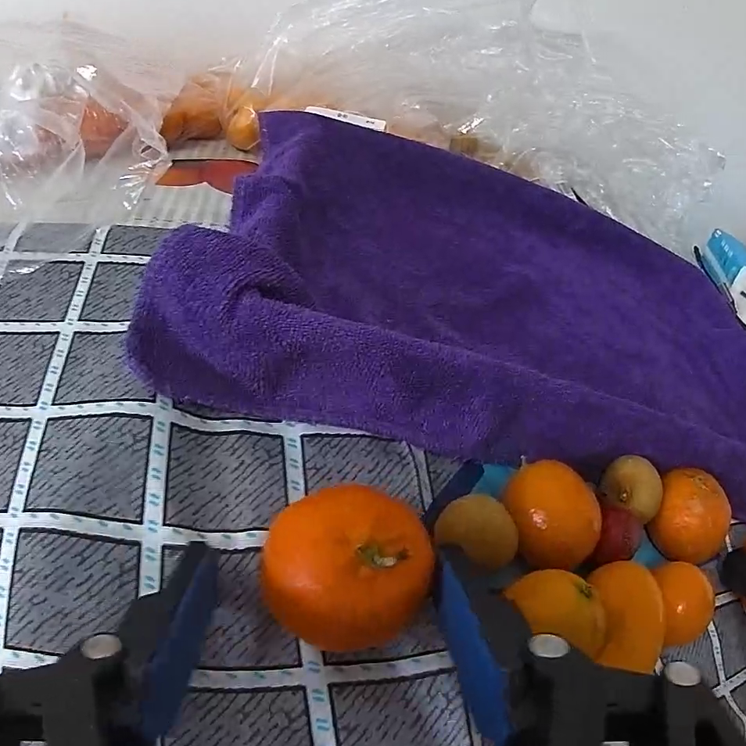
* **camera range to the bigger orange at x=346, y=556:** 3.9 inches
* **distance between the bigger orange at x=346, y=556 and the purple towel at x=394, y=288:** 5.6 inches
* **the bigger orange at x=346, y=556 width (real):** 1.5 inches
* **depth to the purple towel at x=394, y=288:** 8.1 inches
